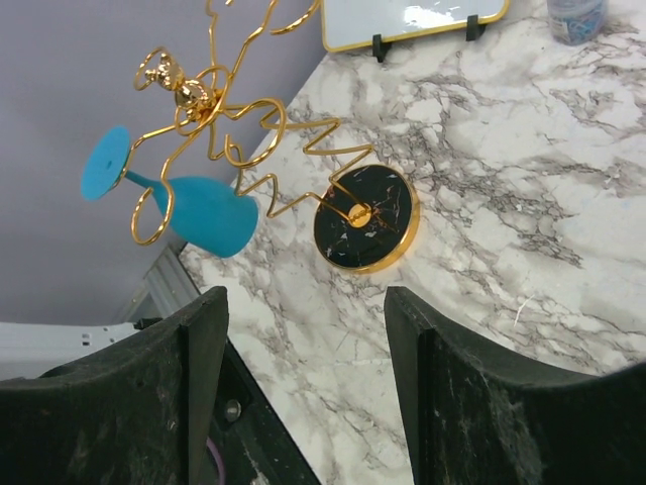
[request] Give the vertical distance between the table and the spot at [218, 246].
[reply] 16.5 centimeters
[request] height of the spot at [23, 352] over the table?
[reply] 27.0 centimeters
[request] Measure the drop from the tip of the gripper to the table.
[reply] 33.5 centimeters
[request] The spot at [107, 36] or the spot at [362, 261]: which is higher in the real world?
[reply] the spot at [107, 36]
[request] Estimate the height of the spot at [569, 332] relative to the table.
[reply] 0.0 centimeters
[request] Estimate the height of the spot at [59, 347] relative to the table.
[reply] 23.8 centimeters
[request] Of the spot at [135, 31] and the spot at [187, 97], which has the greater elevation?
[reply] the spot at [187, 97]
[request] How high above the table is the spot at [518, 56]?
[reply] 0.0 centimeters
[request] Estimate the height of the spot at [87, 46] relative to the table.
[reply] 29.5 centimeters
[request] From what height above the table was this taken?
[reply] 45.3 centimeters
